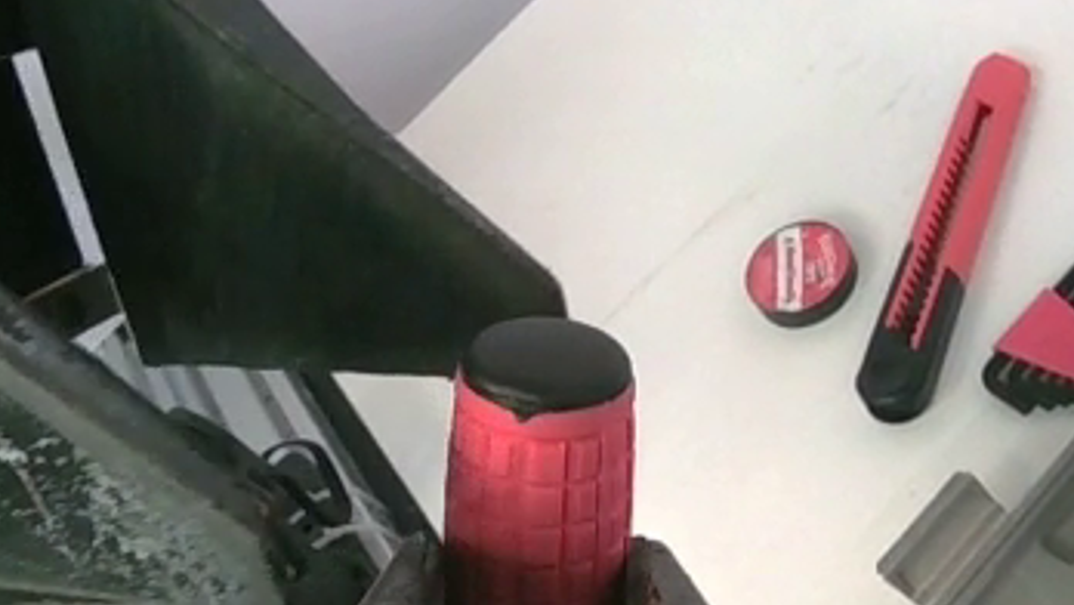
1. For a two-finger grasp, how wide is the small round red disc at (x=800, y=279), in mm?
About 43 mm.
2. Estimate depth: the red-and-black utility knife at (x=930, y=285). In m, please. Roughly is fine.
Its depth is about 0.43 m.
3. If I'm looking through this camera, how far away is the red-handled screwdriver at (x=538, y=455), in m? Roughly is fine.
0.13 m.
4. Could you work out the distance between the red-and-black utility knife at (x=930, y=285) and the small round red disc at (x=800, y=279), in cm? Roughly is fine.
Around 5 cm.
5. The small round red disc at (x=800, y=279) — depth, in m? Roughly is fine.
The small round red disc at (x=800, y=279) sits about 0.47 m away.
